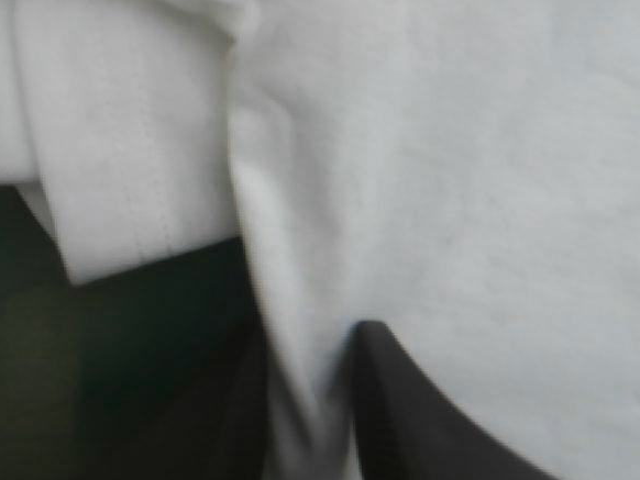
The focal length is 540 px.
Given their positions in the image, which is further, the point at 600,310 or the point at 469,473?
the point at 600,310

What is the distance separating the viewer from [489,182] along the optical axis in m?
0.122

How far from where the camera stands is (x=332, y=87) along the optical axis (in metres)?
0.109

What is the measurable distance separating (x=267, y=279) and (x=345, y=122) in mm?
36

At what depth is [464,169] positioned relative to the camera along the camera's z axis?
121 mm

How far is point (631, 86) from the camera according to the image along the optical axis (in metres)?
0.127

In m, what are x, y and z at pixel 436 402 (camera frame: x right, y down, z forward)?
(0.018, 0.025, 0.086)

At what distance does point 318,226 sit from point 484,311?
1.65 inches

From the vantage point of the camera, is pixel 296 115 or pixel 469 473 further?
pixel 296 115

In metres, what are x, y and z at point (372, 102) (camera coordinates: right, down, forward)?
(0.011, -0.029, 0.113)

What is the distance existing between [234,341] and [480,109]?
73 mm

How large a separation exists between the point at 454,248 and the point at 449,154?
0.069 feet

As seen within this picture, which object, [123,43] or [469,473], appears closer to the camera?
[469,473]

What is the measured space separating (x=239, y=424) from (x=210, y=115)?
6.0 cm

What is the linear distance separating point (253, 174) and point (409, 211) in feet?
0.115

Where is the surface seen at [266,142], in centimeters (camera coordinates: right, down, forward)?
(-1.1, -2.0, 10.9)

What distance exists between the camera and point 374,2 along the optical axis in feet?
0.368

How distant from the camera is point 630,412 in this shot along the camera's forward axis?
4.98 inches

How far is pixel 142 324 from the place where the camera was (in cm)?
12.1

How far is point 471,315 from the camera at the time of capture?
121 mm

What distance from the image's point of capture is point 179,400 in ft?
0.282
